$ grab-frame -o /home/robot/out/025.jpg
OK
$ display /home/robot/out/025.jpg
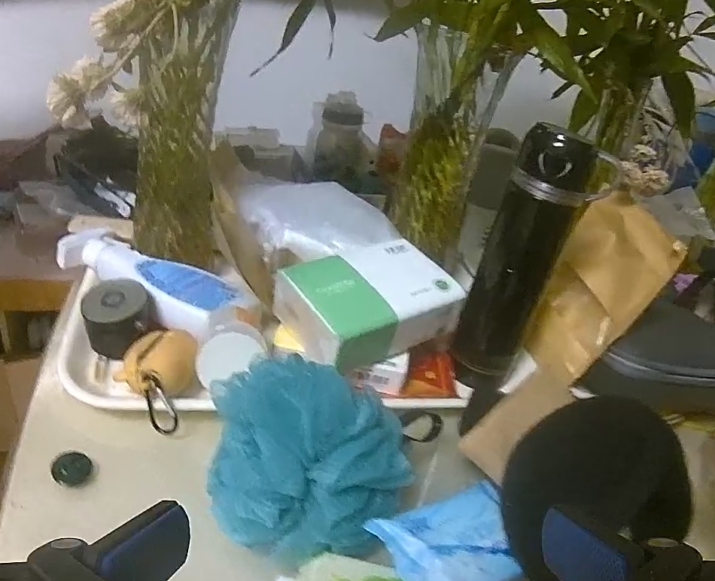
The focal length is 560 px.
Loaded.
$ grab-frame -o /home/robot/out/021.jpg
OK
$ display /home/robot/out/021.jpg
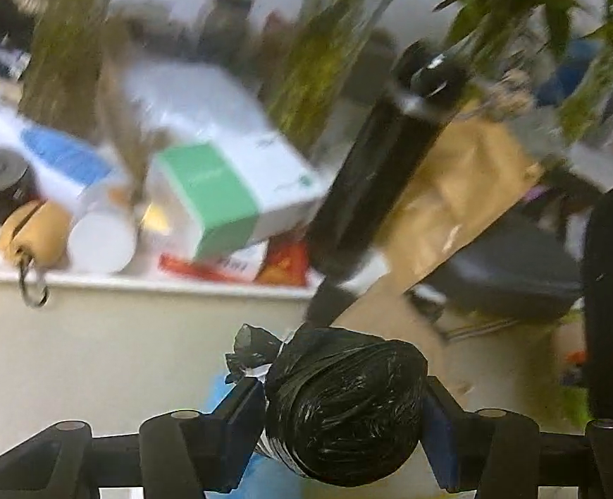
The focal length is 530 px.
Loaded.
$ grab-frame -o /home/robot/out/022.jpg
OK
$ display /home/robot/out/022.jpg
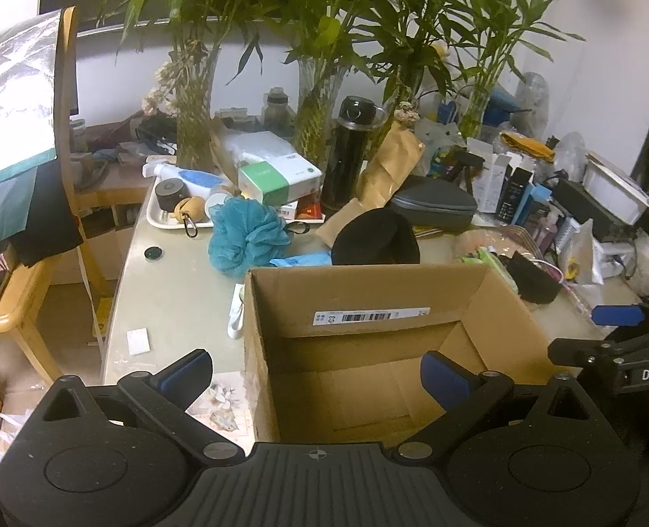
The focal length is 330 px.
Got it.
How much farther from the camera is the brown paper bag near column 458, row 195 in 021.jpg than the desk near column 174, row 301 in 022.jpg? 97 mm
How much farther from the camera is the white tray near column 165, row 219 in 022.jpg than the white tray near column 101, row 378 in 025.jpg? 146 mm
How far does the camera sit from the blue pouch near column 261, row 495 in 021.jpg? 277 mm
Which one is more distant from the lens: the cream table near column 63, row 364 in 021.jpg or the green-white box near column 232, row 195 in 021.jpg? the green-white box
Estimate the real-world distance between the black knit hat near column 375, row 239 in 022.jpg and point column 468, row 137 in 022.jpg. 538 mm
